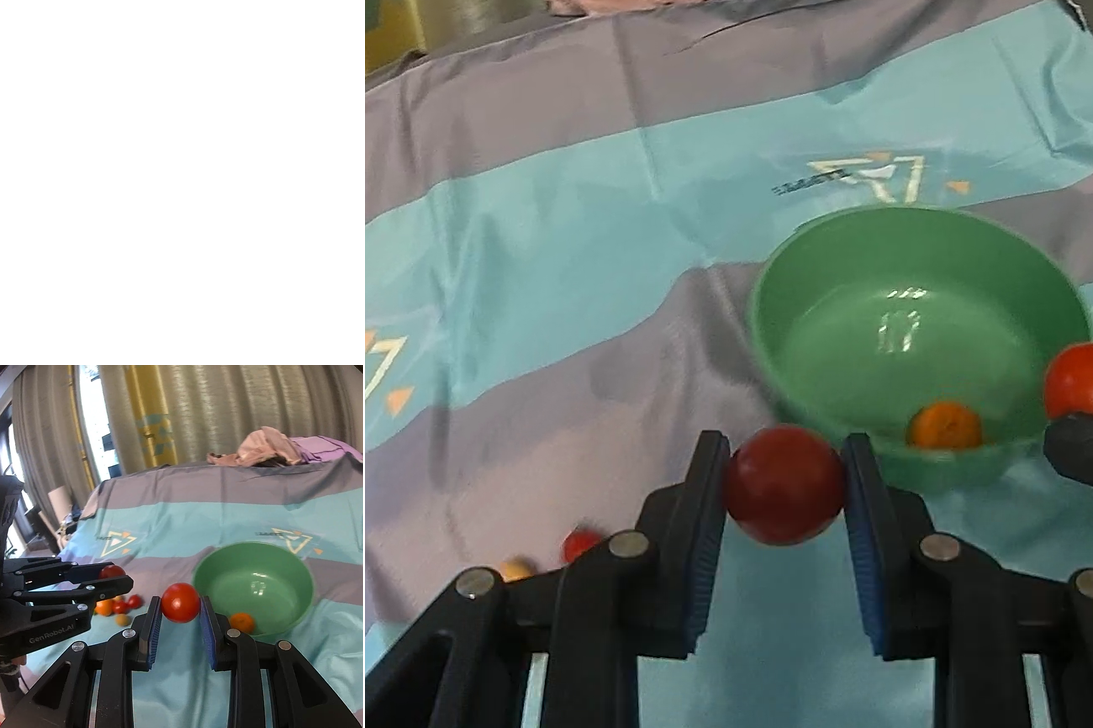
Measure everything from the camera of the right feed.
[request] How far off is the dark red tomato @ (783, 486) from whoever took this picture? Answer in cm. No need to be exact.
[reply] 10
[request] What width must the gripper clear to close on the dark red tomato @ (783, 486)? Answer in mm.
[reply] 27
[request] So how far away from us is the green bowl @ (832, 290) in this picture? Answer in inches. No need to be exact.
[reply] 14
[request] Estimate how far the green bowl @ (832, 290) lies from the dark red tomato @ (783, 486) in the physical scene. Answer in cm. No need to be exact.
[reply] 27
